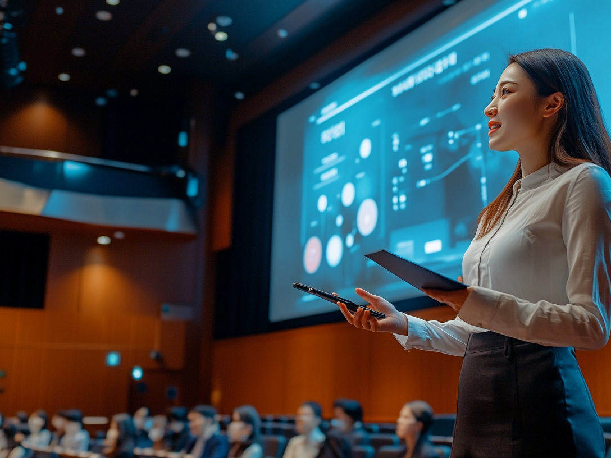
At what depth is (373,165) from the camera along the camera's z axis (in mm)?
7129

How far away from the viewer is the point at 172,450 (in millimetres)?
6861

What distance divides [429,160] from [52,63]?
6.84 m

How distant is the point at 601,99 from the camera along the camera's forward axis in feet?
15.5

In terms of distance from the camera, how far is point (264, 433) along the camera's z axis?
21.3 ft

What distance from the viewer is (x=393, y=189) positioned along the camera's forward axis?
22.1 feet

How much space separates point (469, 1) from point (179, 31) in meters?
4.52

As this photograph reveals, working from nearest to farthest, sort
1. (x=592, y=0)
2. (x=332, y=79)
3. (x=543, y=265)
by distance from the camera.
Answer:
1. (x=543, y=265)
2. (x=592, y=0)
3. (x=332, y=79)

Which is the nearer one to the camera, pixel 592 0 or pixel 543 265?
pixel 543 265

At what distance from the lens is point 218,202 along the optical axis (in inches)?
424

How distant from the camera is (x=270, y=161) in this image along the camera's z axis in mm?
9522

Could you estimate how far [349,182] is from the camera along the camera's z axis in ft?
24.5

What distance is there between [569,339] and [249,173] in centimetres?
921

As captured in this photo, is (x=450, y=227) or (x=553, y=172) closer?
(x=553, y=172)

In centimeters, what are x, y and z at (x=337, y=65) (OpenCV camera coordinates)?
(39, -198, 862)

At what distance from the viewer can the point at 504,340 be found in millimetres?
1157

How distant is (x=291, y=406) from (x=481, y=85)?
4.44m

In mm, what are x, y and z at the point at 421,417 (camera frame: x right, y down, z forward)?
(624, 1013, 3816)

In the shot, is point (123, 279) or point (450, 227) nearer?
point (450, 227)

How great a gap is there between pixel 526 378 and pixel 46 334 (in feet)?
33.3

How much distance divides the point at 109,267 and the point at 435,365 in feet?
19.9

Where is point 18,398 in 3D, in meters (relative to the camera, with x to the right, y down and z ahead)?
(-3.96, 2.35, 10.08)

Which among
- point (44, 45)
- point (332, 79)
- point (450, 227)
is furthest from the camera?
point (44, 45)
